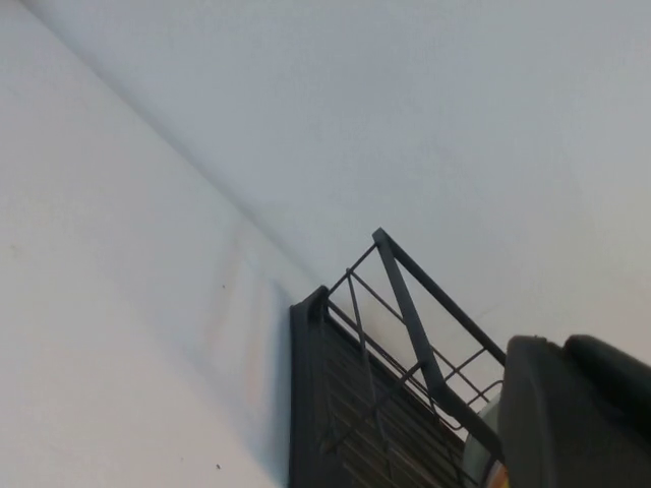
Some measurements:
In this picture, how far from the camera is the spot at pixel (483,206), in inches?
26.9
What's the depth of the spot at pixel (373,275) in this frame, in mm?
720
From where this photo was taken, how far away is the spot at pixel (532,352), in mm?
112
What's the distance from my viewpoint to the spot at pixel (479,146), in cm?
65.9
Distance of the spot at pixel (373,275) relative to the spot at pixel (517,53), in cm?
28.1
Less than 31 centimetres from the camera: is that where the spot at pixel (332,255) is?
nope
